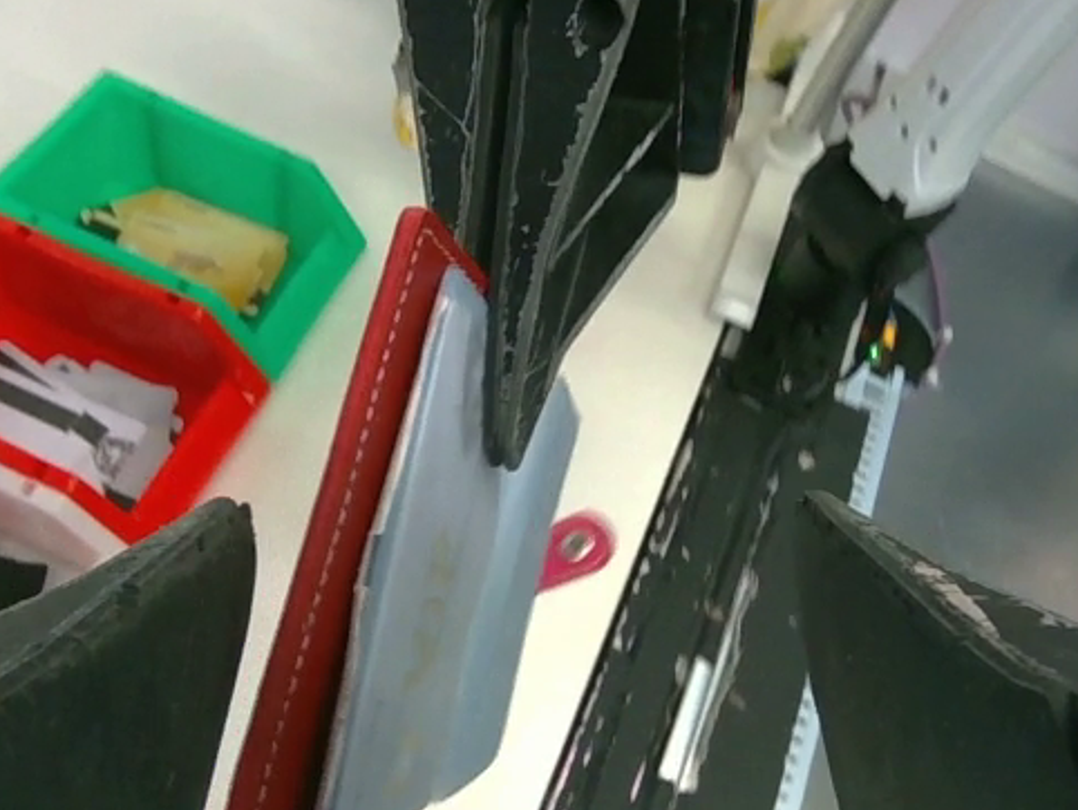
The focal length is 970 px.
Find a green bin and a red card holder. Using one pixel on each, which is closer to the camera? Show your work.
Green bin: pixel (130, 144), depth ~ 59.1 cm
Red card holder: pixel (269, 777), depth ~ 12.5 cm
Compare the depths: 12.5 < 59.1
Closer: red card holder
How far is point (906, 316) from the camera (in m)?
0.71
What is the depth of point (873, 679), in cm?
11.2
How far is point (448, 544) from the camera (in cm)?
16.5
